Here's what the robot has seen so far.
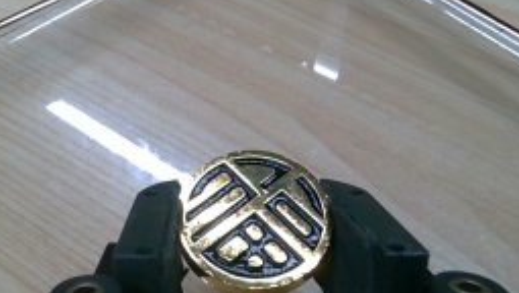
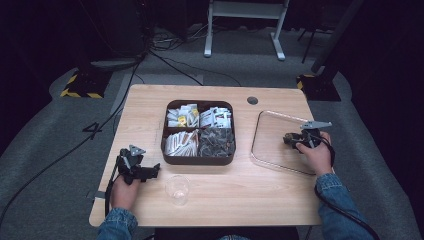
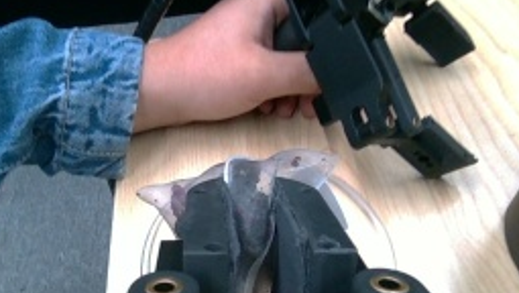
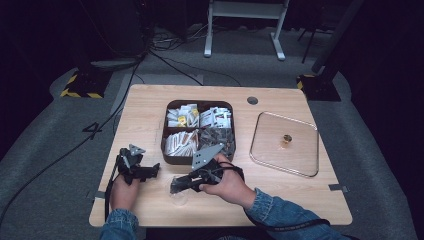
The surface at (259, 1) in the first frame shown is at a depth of 20 cm.
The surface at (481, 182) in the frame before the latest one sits 25 cm from the camera.
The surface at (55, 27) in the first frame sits 18 cm from the camera.
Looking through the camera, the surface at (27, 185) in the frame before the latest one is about 118 cm away.
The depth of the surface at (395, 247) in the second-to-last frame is 22 cm.
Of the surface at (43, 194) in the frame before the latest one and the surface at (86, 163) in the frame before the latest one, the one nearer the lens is the surface at (86, 163) in the frame before the latest one.
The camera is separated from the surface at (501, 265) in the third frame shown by 21 cm.
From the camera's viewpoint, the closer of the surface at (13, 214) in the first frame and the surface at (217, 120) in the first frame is the surface at (13, 214) in the first frame.
